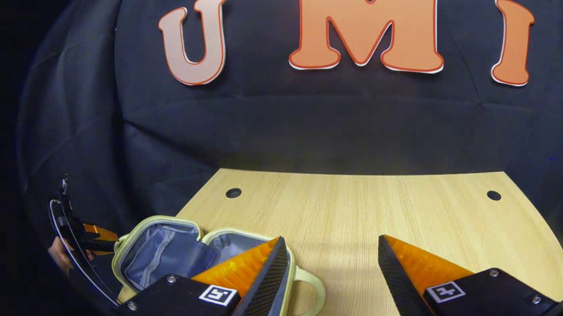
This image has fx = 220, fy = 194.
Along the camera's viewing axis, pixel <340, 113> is 504 mm out.
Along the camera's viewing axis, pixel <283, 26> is 401 mm out.
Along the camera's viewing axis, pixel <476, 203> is 405 mm out.
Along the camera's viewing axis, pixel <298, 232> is 495 mm out.
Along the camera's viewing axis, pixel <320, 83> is 468 mm out.
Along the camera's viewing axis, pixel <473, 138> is 416 mm out.
